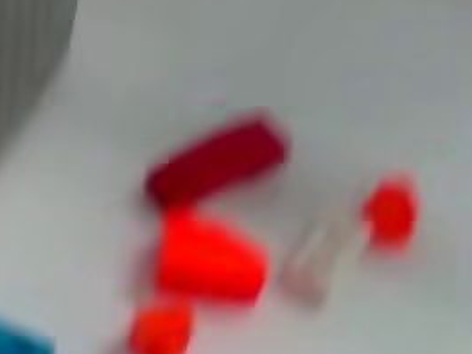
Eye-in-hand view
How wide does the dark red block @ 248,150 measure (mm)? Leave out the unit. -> 18
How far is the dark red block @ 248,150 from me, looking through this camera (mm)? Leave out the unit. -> 358
